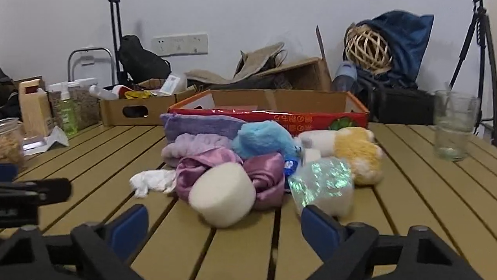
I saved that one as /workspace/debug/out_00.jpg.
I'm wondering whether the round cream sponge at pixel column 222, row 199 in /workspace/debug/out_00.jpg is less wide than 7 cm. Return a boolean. true
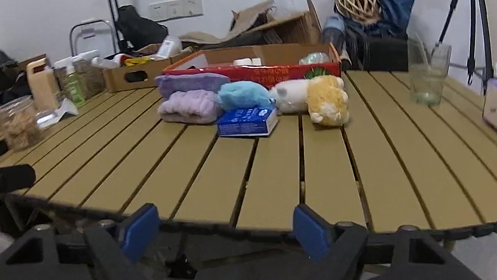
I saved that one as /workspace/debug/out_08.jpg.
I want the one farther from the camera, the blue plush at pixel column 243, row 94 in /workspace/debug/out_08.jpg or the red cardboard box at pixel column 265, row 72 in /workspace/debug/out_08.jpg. the red cardboard box
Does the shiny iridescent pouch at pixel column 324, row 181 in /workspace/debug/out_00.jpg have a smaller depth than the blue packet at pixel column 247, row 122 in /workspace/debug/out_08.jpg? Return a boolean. true
